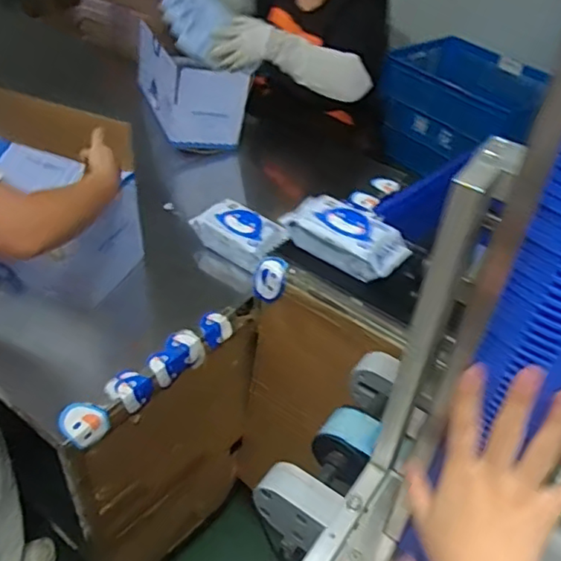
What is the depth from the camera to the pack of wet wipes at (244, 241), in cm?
127.1
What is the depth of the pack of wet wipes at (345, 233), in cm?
111.0
